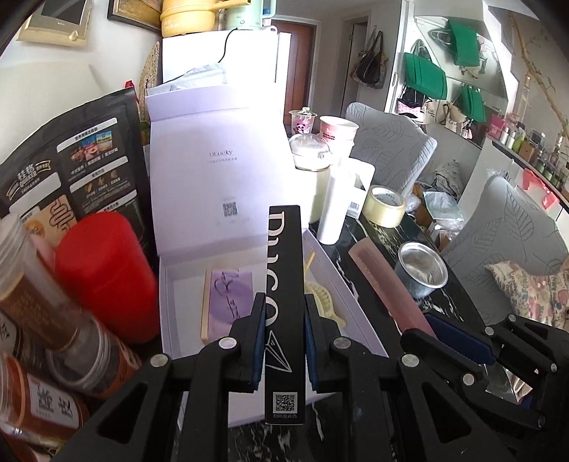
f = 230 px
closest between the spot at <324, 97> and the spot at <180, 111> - The spot at <180, 111>
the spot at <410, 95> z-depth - 55.8 inches
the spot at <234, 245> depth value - 12.1 inches
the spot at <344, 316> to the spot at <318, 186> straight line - 8.4 inches
